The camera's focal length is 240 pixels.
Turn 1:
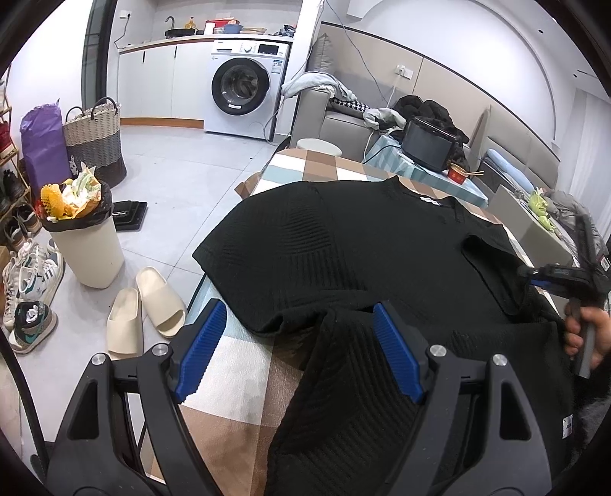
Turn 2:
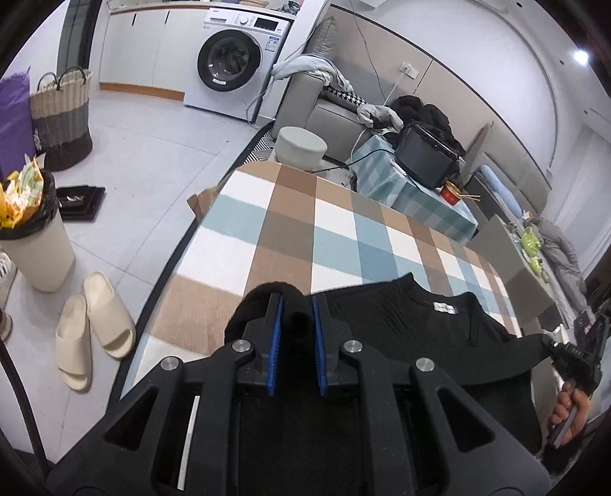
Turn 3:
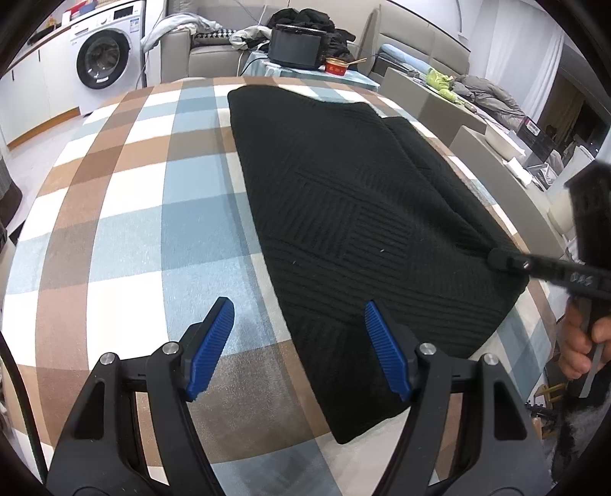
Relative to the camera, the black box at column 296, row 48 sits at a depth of 87 centimetres.
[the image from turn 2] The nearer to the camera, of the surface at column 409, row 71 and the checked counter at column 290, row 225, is the checked counter at column 290, row 225.
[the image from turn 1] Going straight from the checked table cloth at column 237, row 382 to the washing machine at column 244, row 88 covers 221 centimetres.
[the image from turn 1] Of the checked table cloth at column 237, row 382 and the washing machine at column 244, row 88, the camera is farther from the washing machine.
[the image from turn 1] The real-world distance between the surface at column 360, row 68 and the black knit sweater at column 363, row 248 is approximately 272 centimetres.
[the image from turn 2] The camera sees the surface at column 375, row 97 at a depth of 207 centimetres.
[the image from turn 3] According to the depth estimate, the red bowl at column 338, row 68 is 100 centimetres from the camera.
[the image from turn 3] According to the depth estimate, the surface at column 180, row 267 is 16 centimetres from the camera.
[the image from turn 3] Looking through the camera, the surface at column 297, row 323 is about 14 centimetres away.
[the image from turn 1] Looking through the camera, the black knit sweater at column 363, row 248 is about 29 centimetres away.
